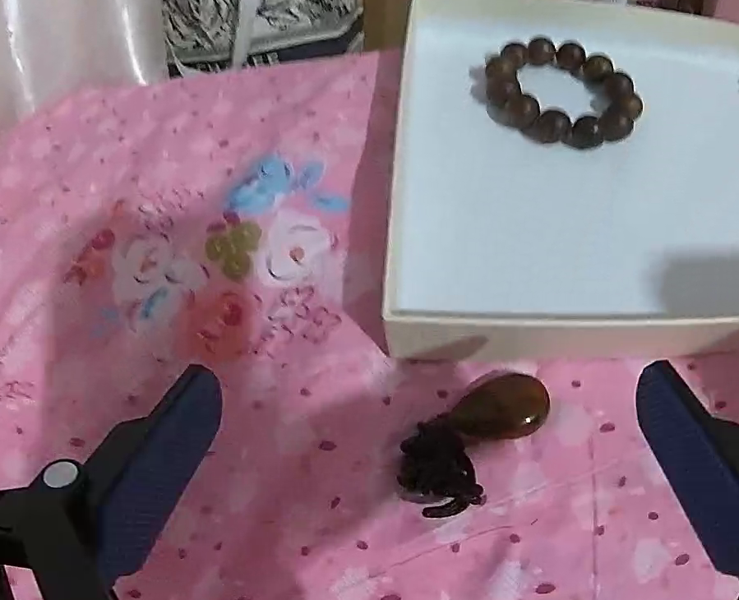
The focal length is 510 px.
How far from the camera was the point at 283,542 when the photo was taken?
6.34 inches

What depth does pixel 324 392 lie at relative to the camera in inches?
7.45

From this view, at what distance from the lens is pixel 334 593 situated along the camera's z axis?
0.15 m

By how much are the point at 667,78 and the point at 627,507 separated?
0.27 metres

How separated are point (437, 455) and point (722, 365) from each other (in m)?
0.13

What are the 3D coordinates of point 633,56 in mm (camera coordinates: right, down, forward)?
(181, -165, 287)

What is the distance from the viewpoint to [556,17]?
0.28 m

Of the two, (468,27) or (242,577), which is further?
(468,27)

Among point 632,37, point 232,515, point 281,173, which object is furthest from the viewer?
point 632,37

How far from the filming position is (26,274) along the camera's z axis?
22.4 cm

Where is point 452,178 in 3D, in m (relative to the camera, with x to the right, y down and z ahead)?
(0.041, -0.059, 0.243)

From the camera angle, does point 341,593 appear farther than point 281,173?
No

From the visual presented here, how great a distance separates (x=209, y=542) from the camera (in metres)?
0.16

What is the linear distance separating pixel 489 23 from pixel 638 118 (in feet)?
0.39

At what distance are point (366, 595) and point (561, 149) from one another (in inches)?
8.98

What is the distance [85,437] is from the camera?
0.586 feet

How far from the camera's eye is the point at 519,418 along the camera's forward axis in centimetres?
17.4

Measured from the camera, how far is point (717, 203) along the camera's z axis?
0.22m

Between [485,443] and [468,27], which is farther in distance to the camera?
[468,27]

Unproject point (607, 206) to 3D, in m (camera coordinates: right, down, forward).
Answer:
(0.115, -0.043, 0.226)

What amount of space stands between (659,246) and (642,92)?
0.12 m

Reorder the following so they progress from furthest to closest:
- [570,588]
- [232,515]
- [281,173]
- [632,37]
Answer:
[632,37] > [281,173] > [232,515] > [570,588]

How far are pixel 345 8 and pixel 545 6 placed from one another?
0.934 feet
